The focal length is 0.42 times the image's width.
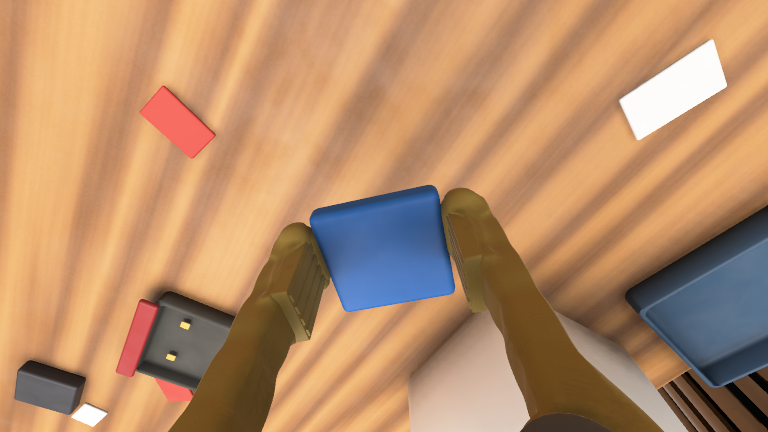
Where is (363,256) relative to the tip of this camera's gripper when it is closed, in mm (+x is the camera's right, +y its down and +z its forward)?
(-8, 7, -3)

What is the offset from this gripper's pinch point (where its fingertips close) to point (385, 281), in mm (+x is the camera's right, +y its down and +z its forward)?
(1, 18, 3)

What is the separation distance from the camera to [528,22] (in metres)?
0.193

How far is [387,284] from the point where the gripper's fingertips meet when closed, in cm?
1.9

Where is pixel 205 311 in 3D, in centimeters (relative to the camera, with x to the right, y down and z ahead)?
(-15.5, 8.3, 29.2)

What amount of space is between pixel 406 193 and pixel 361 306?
5.5 centimetres

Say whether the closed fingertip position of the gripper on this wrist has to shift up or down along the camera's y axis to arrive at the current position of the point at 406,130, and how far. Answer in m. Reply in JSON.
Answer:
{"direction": "up", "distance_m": 0.066}

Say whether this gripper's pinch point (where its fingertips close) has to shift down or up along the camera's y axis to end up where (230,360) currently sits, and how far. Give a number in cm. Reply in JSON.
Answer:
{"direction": "down", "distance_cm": 2.7}

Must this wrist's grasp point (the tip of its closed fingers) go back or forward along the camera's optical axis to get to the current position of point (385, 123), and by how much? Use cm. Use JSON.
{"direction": "forward", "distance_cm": 8.6}

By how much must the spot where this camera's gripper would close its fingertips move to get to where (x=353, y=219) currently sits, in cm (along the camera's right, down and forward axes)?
(-1.1, -0.8, -1.1)

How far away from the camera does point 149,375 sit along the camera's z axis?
324 millimetres

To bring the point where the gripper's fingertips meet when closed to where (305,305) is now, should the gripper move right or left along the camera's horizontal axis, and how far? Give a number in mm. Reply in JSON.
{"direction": "left", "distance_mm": 26}

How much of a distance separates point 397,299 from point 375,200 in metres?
0.046

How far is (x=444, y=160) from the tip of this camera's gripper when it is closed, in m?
0.117

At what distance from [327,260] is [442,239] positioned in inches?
1.81

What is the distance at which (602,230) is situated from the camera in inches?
10.22

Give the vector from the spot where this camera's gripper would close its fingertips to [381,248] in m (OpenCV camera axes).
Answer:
(0.000, 0.003, -0.005)

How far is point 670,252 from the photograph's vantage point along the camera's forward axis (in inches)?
10.59

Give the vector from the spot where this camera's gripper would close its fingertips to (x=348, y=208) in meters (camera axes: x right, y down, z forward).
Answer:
(-0.013, -0.012, -0.011)

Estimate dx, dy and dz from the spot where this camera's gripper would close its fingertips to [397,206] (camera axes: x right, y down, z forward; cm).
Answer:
(0.5, -1.3, -1.4)
